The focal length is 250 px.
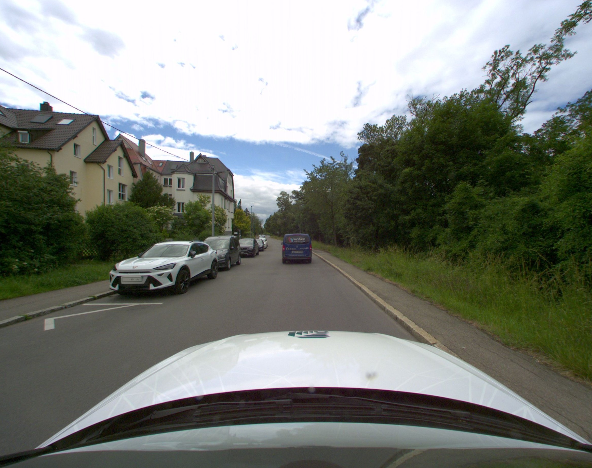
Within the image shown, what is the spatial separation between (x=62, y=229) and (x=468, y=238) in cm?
1788

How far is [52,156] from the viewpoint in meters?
10.8

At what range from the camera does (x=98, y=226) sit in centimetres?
1382

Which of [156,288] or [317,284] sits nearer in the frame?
[156,288]

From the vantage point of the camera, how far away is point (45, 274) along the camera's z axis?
277 inches

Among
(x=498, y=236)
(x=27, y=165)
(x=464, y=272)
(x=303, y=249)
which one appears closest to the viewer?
(x=464, y=272)

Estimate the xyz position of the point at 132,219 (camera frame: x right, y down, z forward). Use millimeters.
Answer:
(-8570, -727, 13384)

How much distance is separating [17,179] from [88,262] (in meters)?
3.15

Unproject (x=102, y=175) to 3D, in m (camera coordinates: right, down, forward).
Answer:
(-20.97, -6.27, 27.91)

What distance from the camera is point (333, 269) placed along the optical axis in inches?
431

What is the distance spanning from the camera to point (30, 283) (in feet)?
19.6

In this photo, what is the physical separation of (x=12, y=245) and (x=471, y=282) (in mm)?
13404

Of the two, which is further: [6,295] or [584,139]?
[6,295]

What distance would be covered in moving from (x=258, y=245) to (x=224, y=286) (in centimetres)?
1752

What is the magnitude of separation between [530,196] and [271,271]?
9198 millimetres

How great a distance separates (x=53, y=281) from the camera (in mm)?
6309

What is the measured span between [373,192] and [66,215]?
18699mm

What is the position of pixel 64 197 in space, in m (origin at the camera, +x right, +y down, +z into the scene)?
(-9.71, -1.52, 10.82)

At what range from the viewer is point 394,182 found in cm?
2152

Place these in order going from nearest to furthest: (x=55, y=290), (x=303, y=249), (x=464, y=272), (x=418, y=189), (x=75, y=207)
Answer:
1. (x=55, y=290)
2. (x=464, y=272)
3. (x=75, y=207)
4. (x=303, y=249)
5. (x=418, y=189)

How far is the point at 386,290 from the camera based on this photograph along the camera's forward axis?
19.7ft

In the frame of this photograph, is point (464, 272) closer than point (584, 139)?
No

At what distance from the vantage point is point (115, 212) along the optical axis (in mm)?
13319
